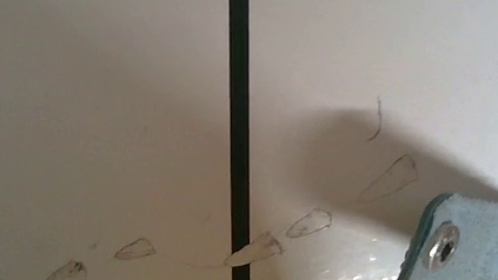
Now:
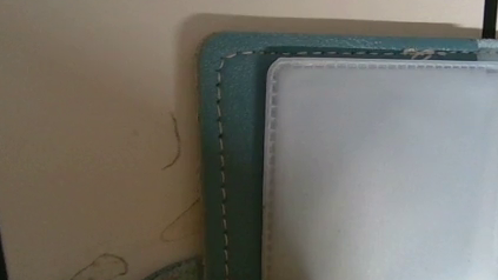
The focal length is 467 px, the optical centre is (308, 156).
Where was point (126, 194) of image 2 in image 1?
[338, 160]
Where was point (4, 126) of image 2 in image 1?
[263, 98]
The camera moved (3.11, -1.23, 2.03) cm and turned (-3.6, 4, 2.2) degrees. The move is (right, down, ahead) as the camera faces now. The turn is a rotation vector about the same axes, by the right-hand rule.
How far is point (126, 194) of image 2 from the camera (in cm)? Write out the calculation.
Match in image 1: (338, 160)
Lens distortion: small
Without the rotation = (338, 160) rotated by (3.6, -4, -2.2) degrees = (305, 130)
Parallax in x = 305 − 126 = 179 px
Pixels from centre = 305 − 308 = -3 px
Depth = (focal length × move right − pixels from centre × move ahead) / parallax = (467 × 3.11 − (-3) × 2.03) / 179 = (1452.37 − (-6.09)) / 179 = 1458.46 / 179 = 8.1 cm
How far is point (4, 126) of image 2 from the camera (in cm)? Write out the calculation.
Match in image 1: (263, 98)
Lens distortion: small
Without the rotation = (263, 98) rotated by (3.6, -4, -2.2) degrees = (226, 70)
Parallax in x = 226 − 4 = 222 px
Pixels from centre = 226 − 308 = -82 px
Depth = (focal length × move right − pixels from centre × move ahead) / parallax = (467 × 3.11 − (-82) × 2.03) / 222 = (1452.37 − (-166.46)) / 222 = 1618.83 / 222 = 7.3 cm
